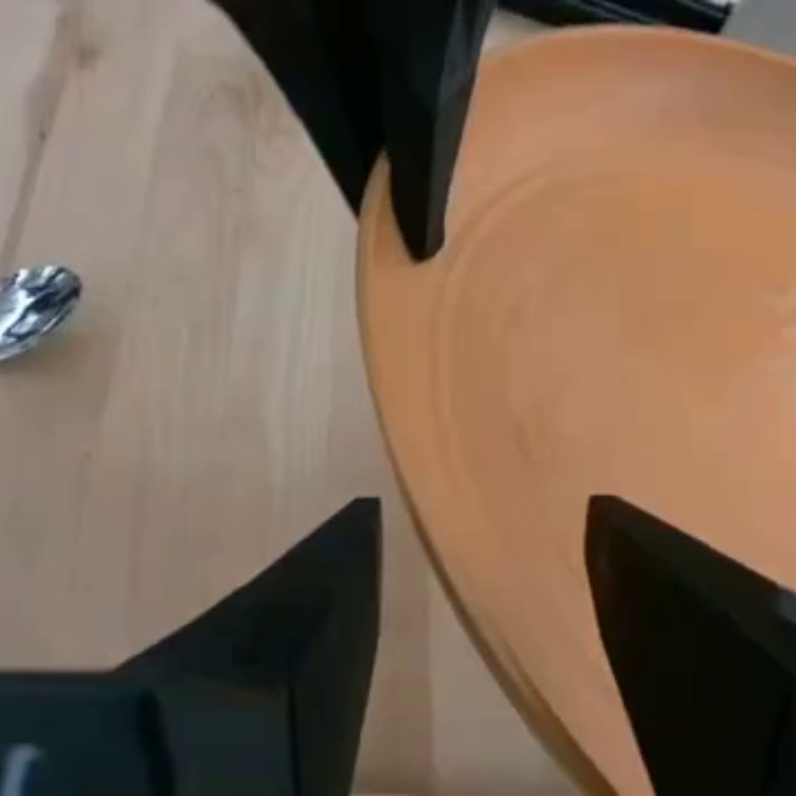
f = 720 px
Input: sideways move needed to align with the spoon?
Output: 0.164 metres left, roughly.
